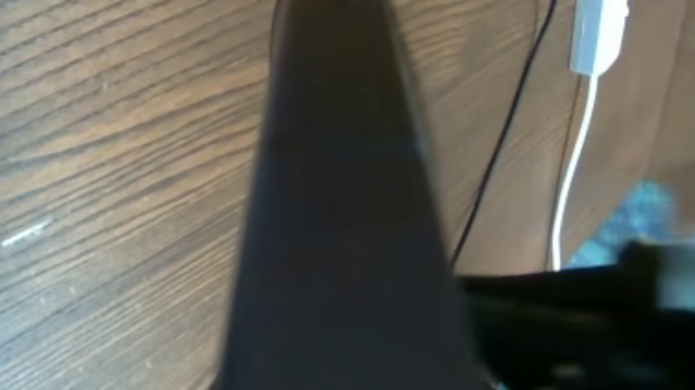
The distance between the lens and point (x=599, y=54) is 55.8 cm.
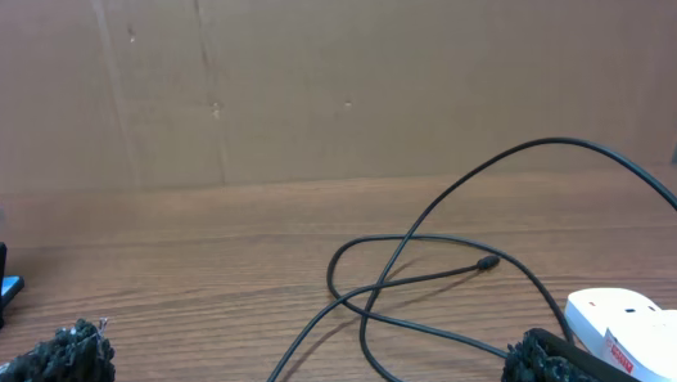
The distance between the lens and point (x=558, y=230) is 46.0 cm.
